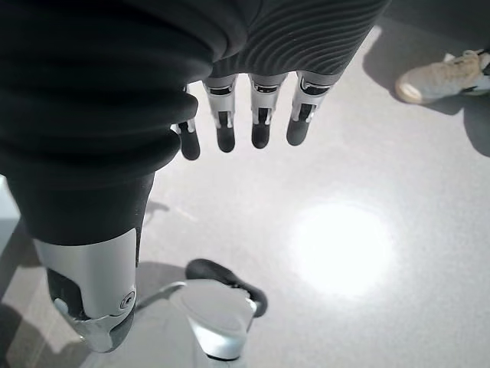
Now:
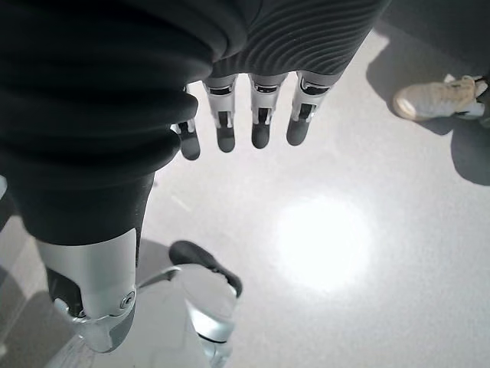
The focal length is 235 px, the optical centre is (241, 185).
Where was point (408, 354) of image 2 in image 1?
[459, 354]
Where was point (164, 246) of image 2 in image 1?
[180, 267]
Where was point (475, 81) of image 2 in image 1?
[478, 54]
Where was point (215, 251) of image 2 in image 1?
[233, 265]
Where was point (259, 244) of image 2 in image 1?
[279, 253]
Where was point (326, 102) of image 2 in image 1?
[327, 100]
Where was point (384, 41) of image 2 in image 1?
[376, 31]
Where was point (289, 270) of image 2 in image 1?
[315, 276]
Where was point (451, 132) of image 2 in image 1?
[461, 110]
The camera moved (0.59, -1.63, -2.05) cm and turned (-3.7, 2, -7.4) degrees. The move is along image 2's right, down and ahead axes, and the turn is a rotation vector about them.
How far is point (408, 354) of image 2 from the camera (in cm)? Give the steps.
In image 1: (459, 354)
Lens distortion: small
With the camera's turn undone = (459, 354) rotated by (3.7, -2, 7.4) degrees = (414, 351)
Parallax in x = 414 - 408 = 6 px, too small to triangulate
Depth by eye ≈ 56.4 cm
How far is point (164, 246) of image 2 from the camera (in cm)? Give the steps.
In image 1: (180, 267)
Lens distortion: small
With the camera's turn undone = (180, 267) rotated by (3.7, -2, 7.4) degrees = (163, 242)
Parallax in y = 242 - 246 = -4 px, too small to triangulate
Depth by eye ≈ 58.4 cm
